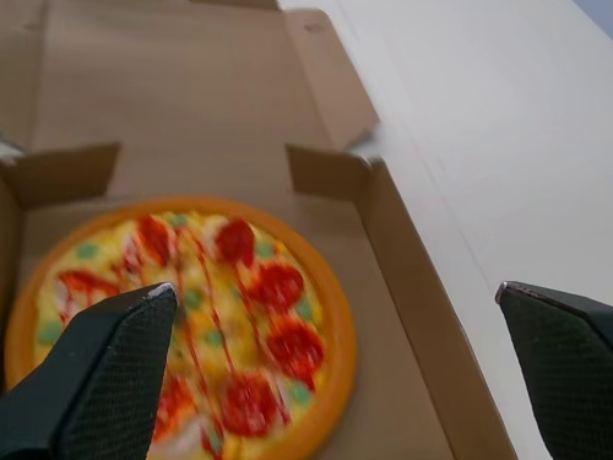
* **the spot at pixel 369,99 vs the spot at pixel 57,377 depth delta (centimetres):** 35.7
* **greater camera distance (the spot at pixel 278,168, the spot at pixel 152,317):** spot at pixel 278,168
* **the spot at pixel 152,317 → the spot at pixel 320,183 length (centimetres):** 24.7
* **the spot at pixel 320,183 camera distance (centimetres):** 32.8
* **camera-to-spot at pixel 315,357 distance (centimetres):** 24.2
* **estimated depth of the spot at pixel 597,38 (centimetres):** 64.2
